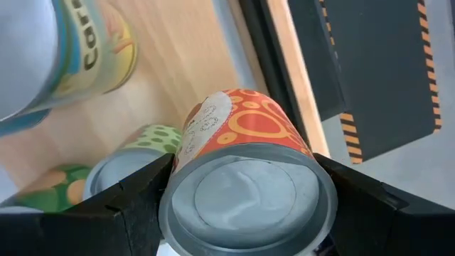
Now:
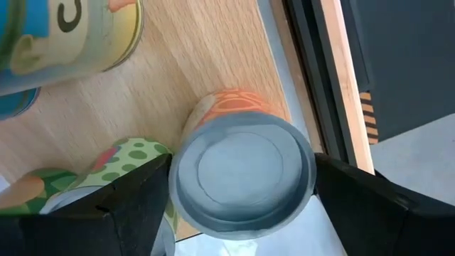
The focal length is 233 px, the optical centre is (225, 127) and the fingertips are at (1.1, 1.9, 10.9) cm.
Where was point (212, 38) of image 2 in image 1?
[191, 69]
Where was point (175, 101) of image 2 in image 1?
[161, 115]
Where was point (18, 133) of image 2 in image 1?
[29, 142]
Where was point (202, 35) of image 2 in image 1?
[183, 67]
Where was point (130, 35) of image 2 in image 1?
[126, 68]
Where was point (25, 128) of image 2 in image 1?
[35, 138]
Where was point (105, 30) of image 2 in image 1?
[110, 66]
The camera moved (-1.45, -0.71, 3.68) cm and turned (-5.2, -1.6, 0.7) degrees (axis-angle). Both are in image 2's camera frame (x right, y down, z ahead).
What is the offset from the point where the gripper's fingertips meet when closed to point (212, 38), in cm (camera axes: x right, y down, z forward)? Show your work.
In image 1: (191, 69)
Lens distortion: small
With the camera's turn undone = (191, 69) rotated by (5.2, 1.6, -0.7) degrees = (196, 47)
Parallax in x = 196 - 212 = -16 px
Pixels from centre = 196 - 225 = -29 px
Depth = (focal length * move right - pixels from centre * move ahead) / parallax = (233 * (-1.45) - (-29) * 3.68) / (-16) = (-337.85 - (-106.72)) / (-16) = -231.13 / (-16) = 14.4 cm
Right of the camera = (x - centre x) * depth / focal length = (212 - 225) * 14.4 / 233 = -0.8 cm
Down from the camera = (y - centre y) * depth / focal length = (38 - 127) * 14.4 / 233 = -5.5 cm
From the fingertips = (right, down, depth) - fingertips = (-0.8, -5.5, 14.4) - (1.1, 1.9, 10.9) = (-1.9, -7.4, 3.5) cm
Between the fingers? no
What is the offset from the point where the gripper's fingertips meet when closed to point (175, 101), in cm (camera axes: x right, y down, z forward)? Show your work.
In image 1: (161, 115)
Lens distortion: small
With the camera's turn undone = (161, 115) rotated by (5.2, 1.6, -0.7) degrees = (167, 95)
Parallax in x = 167 - 175 = -8 px, too small to triangulate
Depth: about 15.5 cm
Right of the camera = (x - centre x) * depth / focal length = (175 - 225) * 15.5 / 233 = -3.3 cm
Down from the camera = (y - centre y) * depth / focal length = (101 - 127) * 15.5 / 233 = -1.7 cm
From the fingertips = (right, down, depth) - fingertips = (-3.3, -1.7, 15.5) - (1.1, 1.9, 10.9) = (-4.4, -3.6, 4.6) cm
Between the fingers? no
